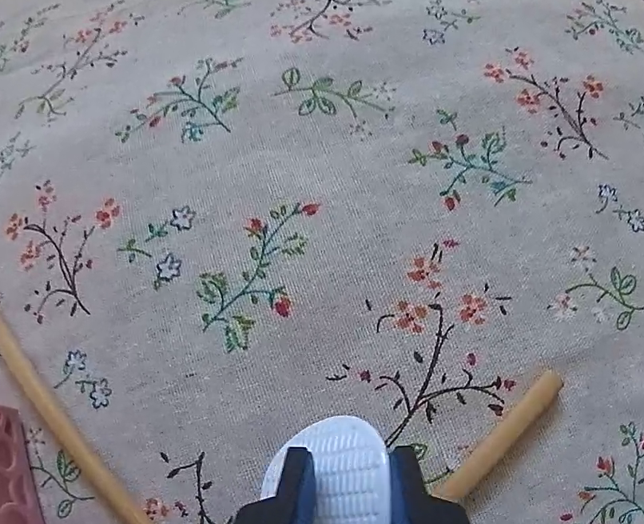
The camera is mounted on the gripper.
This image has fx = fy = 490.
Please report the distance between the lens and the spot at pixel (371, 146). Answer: 177 millimetres.
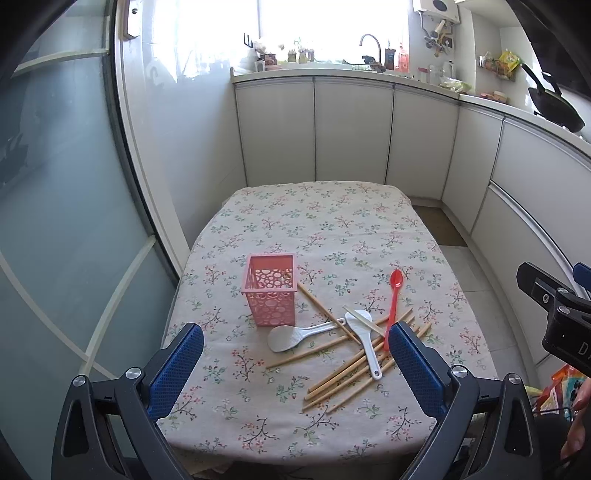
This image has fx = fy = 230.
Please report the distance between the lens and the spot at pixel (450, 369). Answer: 64 millimetres.
